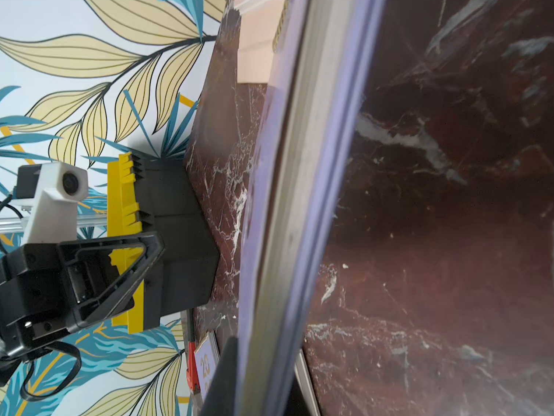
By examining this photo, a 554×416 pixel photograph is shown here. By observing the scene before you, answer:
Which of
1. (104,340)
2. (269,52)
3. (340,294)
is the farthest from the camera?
(104,340)

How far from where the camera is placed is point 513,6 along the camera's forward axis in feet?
0.407

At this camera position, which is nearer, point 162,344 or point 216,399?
point 216,399

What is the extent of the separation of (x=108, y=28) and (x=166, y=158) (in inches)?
13.22

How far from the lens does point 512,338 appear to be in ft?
0.428

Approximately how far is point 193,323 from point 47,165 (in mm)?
534

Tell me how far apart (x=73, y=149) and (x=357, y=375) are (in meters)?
0.721

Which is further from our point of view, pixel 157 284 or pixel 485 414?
pixel 157 284

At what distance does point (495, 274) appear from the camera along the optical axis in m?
0.134

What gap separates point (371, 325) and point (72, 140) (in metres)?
0.697

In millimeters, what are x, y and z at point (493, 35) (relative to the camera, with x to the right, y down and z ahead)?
(103, -77, 130)

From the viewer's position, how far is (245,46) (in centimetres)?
32.8

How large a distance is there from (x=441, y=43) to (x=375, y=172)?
76 mm

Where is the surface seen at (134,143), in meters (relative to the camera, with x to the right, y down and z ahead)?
(-0.373, -0.156, 0.612)

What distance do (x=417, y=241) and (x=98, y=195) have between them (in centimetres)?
87.2

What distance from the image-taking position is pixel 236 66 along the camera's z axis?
36.2 centimetres

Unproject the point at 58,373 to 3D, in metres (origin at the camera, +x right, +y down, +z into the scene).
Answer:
(-0.598, 0.423, 0.623)

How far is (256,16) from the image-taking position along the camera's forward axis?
302 mm

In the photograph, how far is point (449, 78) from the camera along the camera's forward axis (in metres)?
0.146

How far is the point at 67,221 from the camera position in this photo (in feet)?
0.717

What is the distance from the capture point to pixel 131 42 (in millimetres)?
421

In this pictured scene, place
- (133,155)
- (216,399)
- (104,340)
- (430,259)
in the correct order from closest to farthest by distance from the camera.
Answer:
(216,399)
(430,259)
(133,155)
(104,340)
